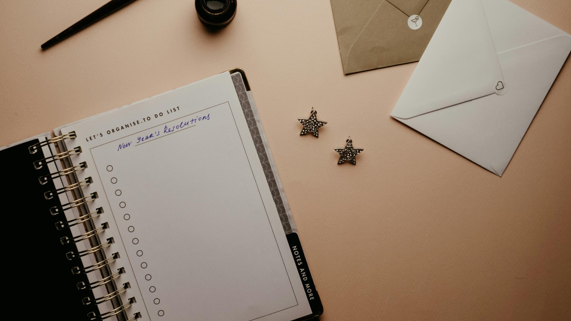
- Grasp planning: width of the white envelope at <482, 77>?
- My estimate is 5.2in.
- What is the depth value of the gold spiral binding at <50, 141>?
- Roughly 13.0in.
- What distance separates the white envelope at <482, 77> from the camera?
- 14.0in.
